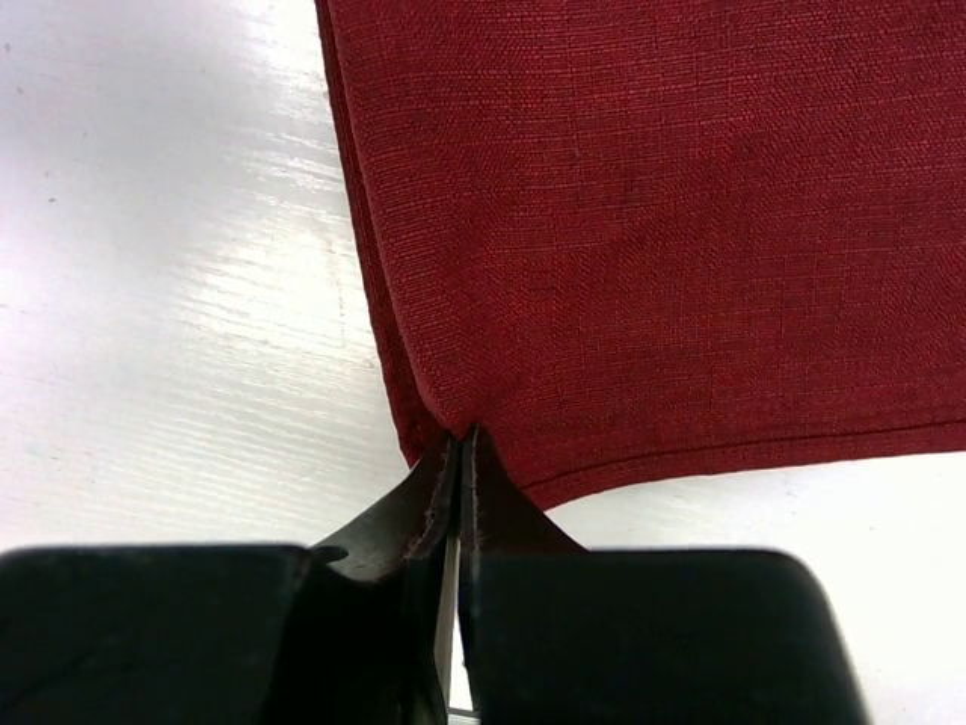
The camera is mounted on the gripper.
Query: Estimate the left/right move needed to align the gripper with the dark red woven cloth napkin at (649, 227).
Result: right by 0.048 meters
Query: What distance separates the dark red woven cloth napkin at (649, 227) from the camera?
Result: 0.154 meters
